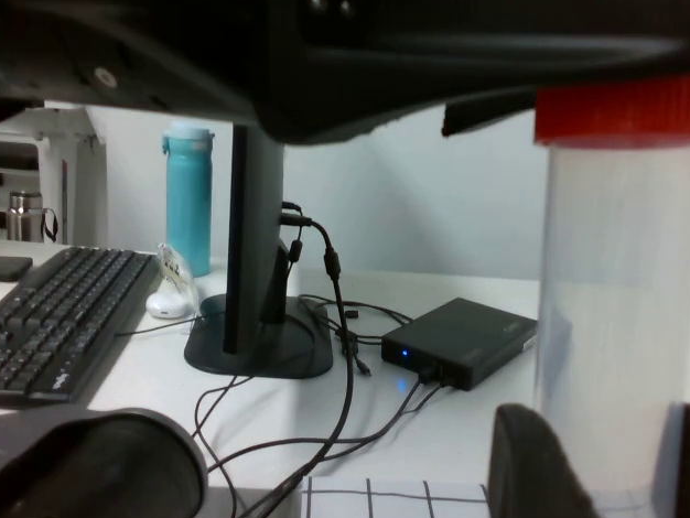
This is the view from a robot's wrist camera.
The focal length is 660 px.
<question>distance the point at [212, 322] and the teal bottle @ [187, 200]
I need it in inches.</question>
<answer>7</answer>
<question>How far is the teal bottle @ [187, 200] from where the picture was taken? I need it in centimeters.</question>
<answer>82</answer>
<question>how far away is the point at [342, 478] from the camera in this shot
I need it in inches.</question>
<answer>18</answer>
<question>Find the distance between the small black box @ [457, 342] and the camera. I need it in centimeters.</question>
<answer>68</answer>
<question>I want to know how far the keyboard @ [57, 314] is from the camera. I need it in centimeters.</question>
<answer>68</answer>
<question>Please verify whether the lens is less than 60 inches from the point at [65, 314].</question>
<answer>yes</answer>
